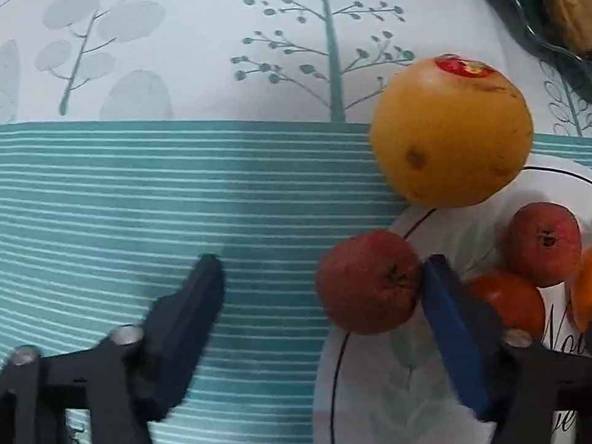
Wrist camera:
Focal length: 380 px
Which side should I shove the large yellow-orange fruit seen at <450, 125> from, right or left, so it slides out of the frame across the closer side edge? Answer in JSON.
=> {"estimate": "left"}
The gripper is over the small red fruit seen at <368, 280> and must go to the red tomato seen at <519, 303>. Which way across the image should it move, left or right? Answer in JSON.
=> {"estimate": "right"}
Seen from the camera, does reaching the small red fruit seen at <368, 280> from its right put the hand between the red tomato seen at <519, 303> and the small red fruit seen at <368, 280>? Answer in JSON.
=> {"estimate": "yes"}
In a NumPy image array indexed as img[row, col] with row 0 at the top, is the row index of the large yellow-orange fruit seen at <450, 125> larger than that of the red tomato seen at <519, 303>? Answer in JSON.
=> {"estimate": "no"}
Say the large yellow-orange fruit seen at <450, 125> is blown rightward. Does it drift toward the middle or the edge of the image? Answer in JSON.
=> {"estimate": "the edge"}
